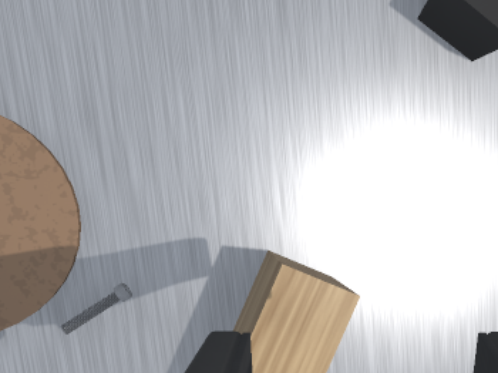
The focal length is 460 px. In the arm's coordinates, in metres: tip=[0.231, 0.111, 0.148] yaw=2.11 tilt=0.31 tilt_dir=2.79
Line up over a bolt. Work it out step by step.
Bolt: at (98, 308)
Where the gripper would land: (296, 289)
Offset right in the image ≈ -0.079 m
Offset up in the image ≈ -0.012 m
Image right, in the arm's axes = (cos(yaw), sin(yaw)) = (cos(2.11), sin(2.11)) = (-0.513, 0.858)
Image up, in the arm's axes = (-sin(yaw), cos(yaw)) = (-0.858, -0.513)
Move = offset right × image right + offset up × image up = -0.079 × (-0.513, 0.858) + (-0.012) × (-0.858, -0.513) = (0.051, -0.062) m
New position = tip + move = (0.231, 0.111) + (0.051, -0.062) = (0.282, 0.049) m
Distance to move = √(0.051² + (-0.062)²) = 0.080 m
Lined up already (within 0.02 m)? 0.080 ≥ 0.02, so no
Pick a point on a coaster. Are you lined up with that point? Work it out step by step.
Coaster: at (4, 222)
Where the gripper would land: (296, 289)
Offset right in the image ≈ -0.114 m
Offset up in the image ≈ 0.026 m
Image right, in the arm's axes = (cos(yaw), sin(yaw)) = (cos(2.11), sin(2.11)) = (-0.513, 0.858)
Image up, in the arm's axes = (-sin(yaw), cos(yaw)) = (-0.858, -0.513)
Move = offset right × image right + offset up × image up = -0.114 × (-0.513, 0.858) + 0.026 × (-0.858, -0.513) = (0.036, -0.111) m
New position = tip + move = (0.231, 0.111) + (0.036, -0.111) = (0.267, 0.000) m
Distance to move = √(0.036² + (-0.111)²) = 0.117 m
Lined up (within 0.02 m)? 0.117 ≥ 0.02, so no
